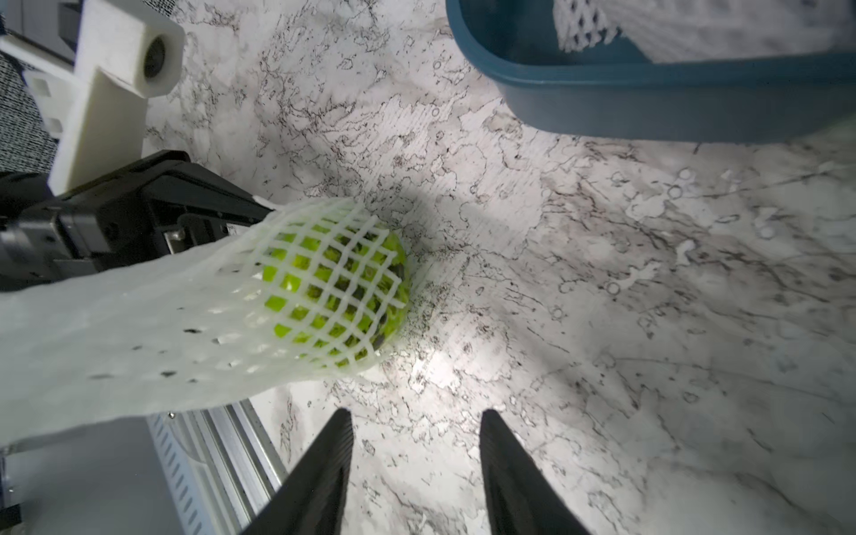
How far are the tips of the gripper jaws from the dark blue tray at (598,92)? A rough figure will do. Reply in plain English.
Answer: Distance from the claw tips to the dark blue tray at (598,92) is estimated at 0.12 m.
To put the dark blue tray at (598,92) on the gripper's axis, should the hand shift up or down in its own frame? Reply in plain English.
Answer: To aim directly at the dark blue tray at (598,92), the end effector must shift, in its own frame, up.
